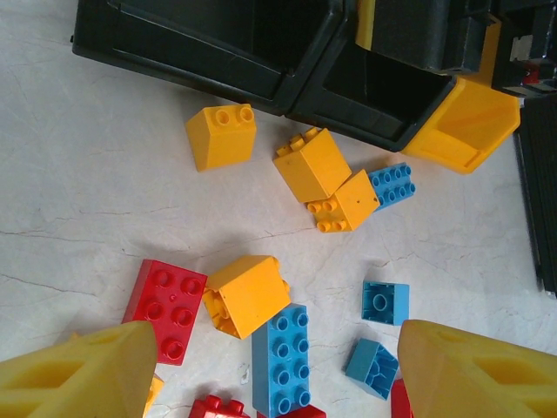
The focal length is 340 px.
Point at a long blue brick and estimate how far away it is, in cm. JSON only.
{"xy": [280, 357], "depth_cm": 20.5}
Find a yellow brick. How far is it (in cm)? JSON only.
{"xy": [248, 296], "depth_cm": 18.8}
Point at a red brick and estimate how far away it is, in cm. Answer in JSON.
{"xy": [165, 309], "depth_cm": 17.3}
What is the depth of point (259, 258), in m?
0.20
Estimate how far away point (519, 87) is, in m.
0.17
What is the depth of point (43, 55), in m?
0.17
